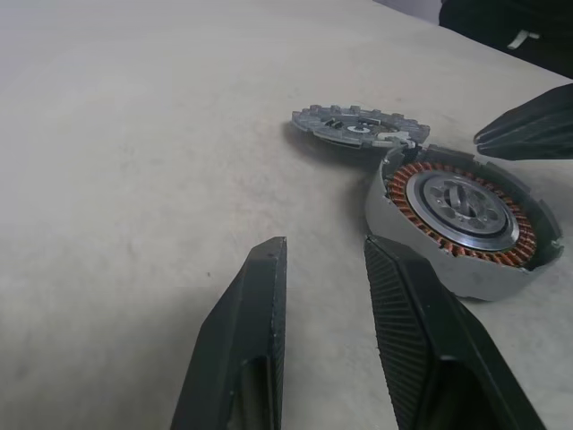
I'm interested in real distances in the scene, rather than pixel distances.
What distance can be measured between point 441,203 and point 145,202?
14.8cm

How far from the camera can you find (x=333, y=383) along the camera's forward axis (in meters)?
0.125

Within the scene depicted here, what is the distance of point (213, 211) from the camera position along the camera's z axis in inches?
6.98

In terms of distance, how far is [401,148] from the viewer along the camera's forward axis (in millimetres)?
200

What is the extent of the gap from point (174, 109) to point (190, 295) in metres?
0.149

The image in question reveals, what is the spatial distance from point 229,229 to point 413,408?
0.391 ft

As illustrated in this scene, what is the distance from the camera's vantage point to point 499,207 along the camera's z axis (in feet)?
0.599

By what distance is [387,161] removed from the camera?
0.631 ft

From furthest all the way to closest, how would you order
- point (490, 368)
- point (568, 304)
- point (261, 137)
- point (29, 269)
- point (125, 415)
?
1. point (261, 137)
2. point (568, 304)
3. point (29, 269)
4. point (125, 415)
5. point (490, 368)

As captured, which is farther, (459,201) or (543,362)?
(459,201)

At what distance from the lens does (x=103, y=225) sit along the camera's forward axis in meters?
0.159

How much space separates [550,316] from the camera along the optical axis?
16.4cm

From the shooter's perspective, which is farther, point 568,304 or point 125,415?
point 568,304

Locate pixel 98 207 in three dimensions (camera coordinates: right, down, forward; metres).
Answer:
(-0.089, -0.004, 0.166)

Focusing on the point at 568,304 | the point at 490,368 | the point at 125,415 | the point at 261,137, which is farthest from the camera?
the point at 261,137

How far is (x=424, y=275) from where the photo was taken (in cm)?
7.5

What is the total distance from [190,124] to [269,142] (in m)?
0.053

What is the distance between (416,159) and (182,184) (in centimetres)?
13.5

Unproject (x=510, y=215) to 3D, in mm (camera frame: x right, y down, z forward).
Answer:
(116, 0, 180)

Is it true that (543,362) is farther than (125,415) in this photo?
Yes

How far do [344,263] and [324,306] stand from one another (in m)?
0.028

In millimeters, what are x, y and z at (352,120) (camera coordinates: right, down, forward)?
(46, -66, 245)

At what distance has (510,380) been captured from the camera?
61mm
